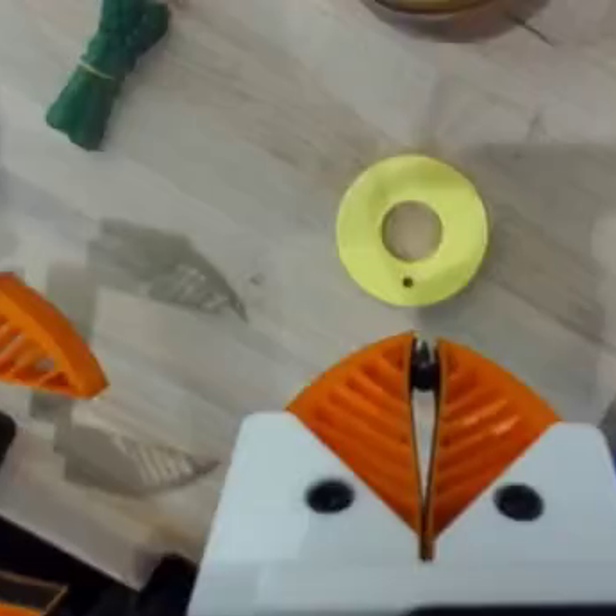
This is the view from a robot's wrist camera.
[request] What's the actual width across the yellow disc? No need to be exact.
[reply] The yellow disc: about 88 mm.
